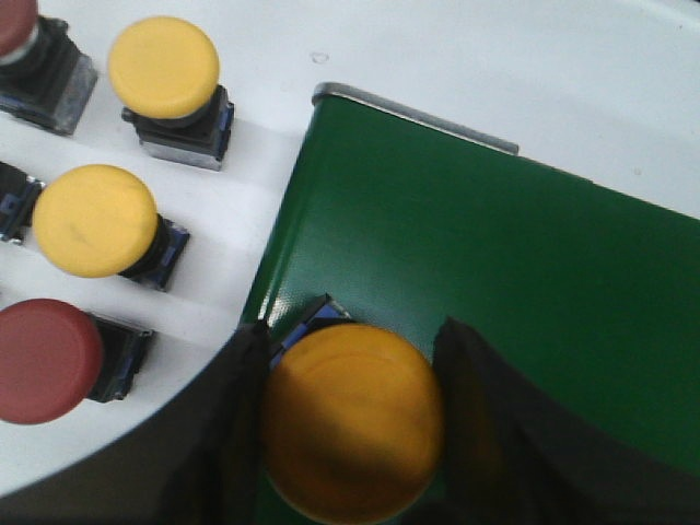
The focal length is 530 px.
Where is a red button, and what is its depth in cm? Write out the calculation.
Pixel: (49, 339)
Edges: (51, 300), (51, 419)
Size in the image = 419 - 300 = 119 px
Real size: about 3.6 cm
Depth = focal length * real size / size in the image = 530 * 3.6 / 119 = 16.0 cm
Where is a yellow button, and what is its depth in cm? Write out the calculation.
Pixel: (95, 216)
Edges: (70, 171), (120, 270)
Size in the image = sqrt((120 - 70)^2 + (270 - 171)^2) = 111 px
Real size: about 3.7 cm
Depth = focal length * real size / size in the image = 530 * 3.7 / 111 = 17.7 cm
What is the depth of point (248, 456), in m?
0.103
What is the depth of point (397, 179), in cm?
19.8
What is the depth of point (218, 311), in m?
0.249
